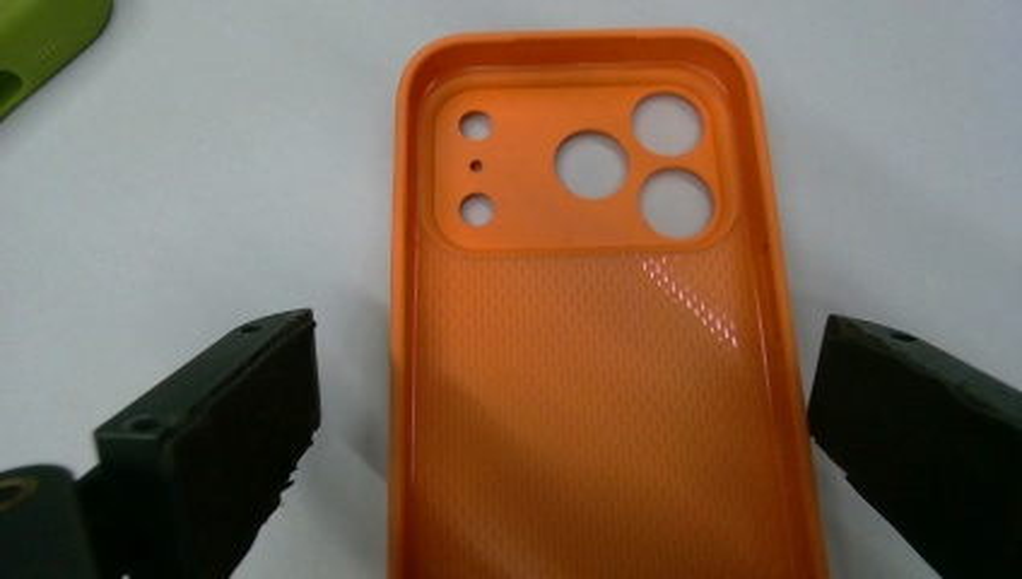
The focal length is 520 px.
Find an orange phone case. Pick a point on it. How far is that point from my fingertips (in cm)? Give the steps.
Where the fingertips would meet: pixel (552, 329), depth ≈ 11.2 cm
Orange phone case: pixel (596, 326), depth ≈ 10.5 cm
Ahead = object depth - fingertip depth = 10.5 - 11.2 = -0.7 cm
Right of the fingertips ≈ 0.8 cm
Down from the fingertips ≈ -0.1 cm
Straight-line distance = √(ahead² + right² + down²) = √((-0.7)² + 0.8² + (-0.1)²) = 1.1 cm
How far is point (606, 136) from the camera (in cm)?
11.5
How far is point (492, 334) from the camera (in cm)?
10.5
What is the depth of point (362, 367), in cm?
10.5
